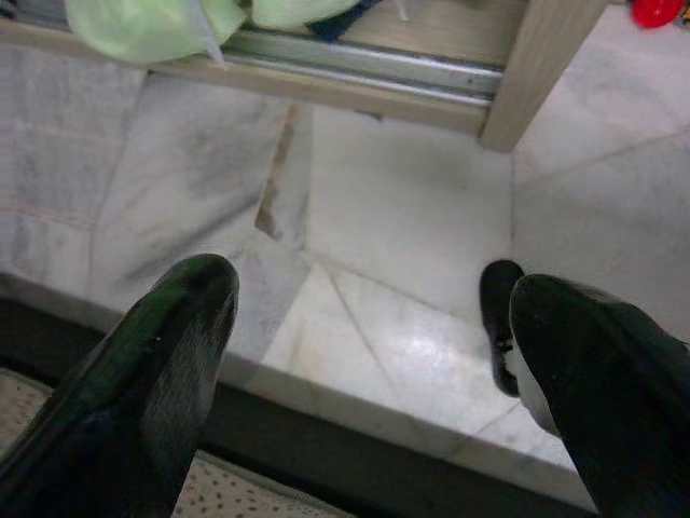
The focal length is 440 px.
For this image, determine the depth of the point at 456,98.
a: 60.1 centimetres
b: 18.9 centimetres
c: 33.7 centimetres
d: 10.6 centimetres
a
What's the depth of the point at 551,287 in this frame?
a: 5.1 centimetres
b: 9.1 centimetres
b
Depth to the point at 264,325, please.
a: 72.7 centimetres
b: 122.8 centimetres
a
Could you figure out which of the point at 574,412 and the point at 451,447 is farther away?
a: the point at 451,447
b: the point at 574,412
a
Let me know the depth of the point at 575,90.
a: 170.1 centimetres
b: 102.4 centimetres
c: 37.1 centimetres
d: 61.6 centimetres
d
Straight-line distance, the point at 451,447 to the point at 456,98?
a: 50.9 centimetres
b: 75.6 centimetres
a
